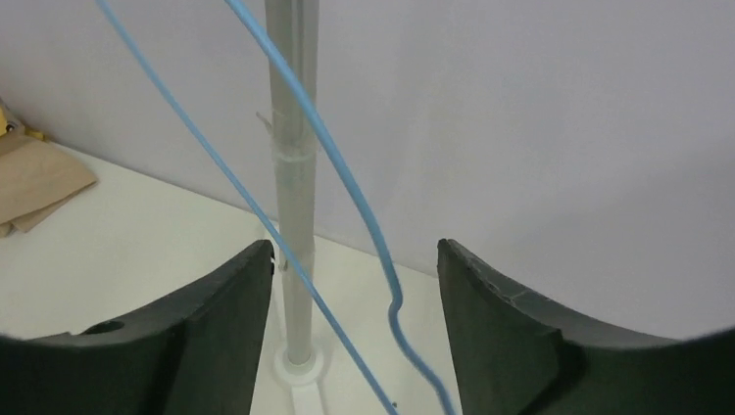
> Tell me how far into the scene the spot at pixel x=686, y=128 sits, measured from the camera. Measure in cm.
around 35.7 cm
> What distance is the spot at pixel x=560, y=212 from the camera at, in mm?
around 460 mm
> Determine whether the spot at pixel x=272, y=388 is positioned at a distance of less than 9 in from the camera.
no
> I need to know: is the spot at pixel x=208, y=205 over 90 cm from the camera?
no
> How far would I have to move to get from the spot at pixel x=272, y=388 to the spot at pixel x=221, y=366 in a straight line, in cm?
around 41.7 cm
